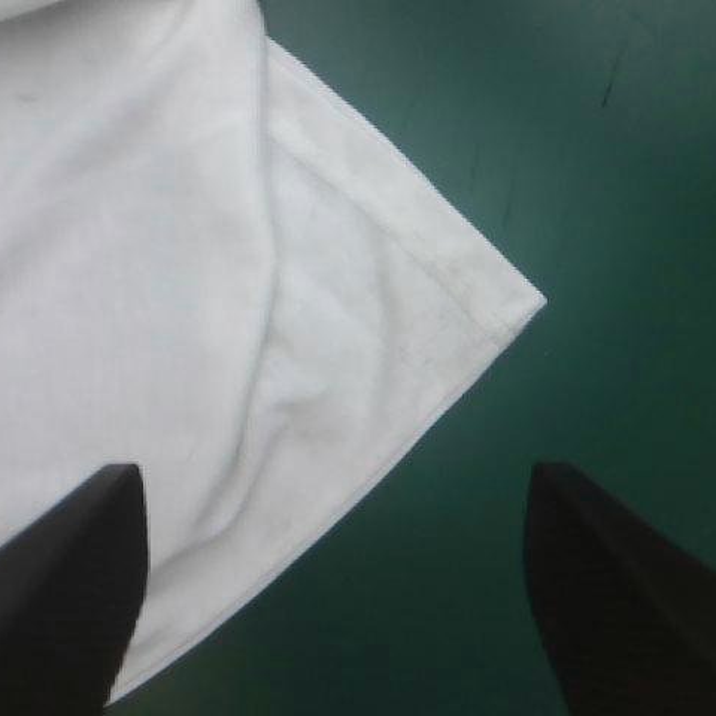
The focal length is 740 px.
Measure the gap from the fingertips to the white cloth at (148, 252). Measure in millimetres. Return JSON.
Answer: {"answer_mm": 151}
